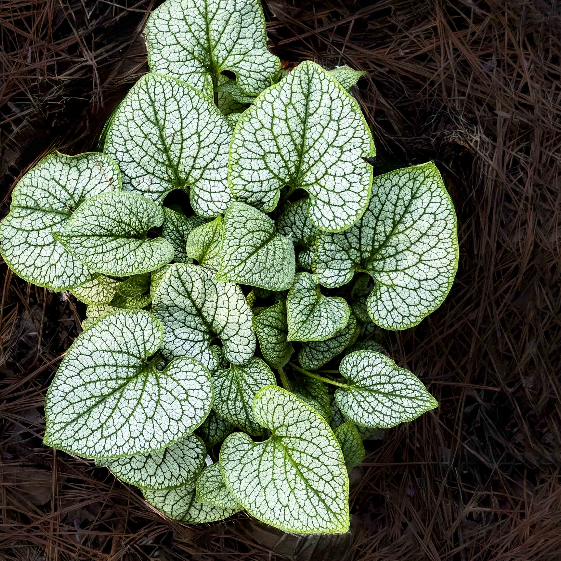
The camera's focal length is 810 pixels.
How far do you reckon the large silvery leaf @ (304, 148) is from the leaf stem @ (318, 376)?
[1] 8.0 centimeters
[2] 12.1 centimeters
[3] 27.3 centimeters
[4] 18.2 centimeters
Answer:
[4]
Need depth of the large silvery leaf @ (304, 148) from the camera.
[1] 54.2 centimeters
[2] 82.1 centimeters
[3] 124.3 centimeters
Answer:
[1]
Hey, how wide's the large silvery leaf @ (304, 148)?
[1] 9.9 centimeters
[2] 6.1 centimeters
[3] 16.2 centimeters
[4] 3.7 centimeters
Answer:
[1]
